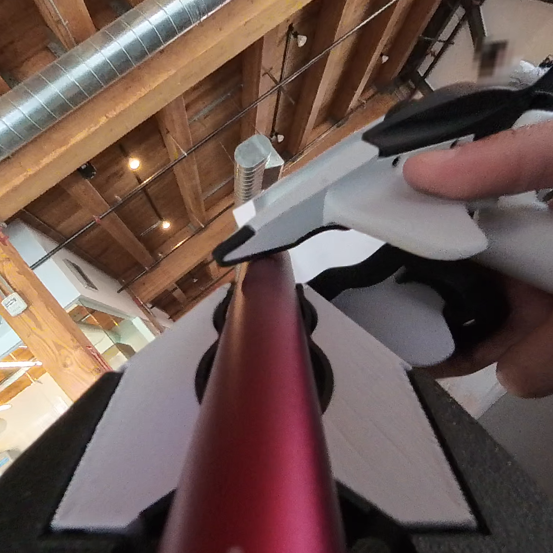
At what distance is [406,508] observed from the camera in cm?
6.1

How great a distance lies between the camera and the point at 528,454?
22.7 cm

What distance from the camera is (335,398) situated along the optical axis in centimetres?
8.4

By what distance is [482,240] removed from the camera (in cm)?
11.9

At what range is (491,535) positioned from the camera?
5.7cm

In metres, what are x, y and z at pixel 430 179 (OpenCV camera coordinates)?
(0.049, -0.029, 0.136)

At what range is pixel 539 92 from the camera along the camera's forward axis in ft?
0.58

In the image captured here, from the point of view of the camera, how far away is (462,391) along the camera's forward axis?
34.8 cm

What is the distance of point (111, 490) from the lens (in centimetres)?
6.2

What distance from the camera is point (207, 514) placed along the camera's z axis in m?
0.05
